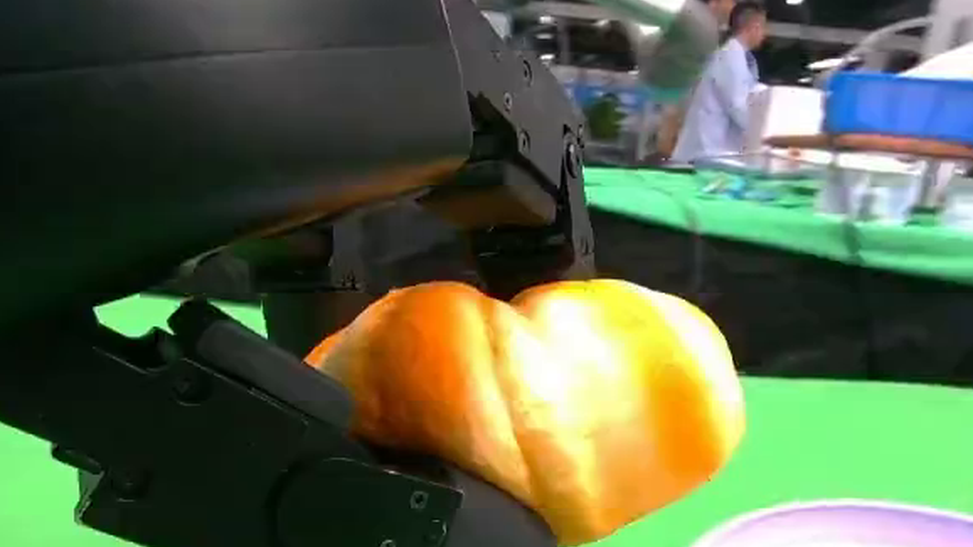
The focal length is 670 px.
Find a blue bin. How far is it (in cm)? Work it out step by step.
Position in the image: (968, 111)
Edges: (919, 137), (922, 78)
Span in the image = sqrt((922 - 919)^2 + (137 - 78)^2) = 59 px
Real span ≈ 7.1 cm
Distance = focal length * real span / span in the image = 670 * 7.1 / 59 = 80.6 cm
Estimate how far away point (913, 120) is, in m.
0.829
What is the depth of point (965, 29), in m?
1.250
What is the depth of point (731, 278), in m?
0.773
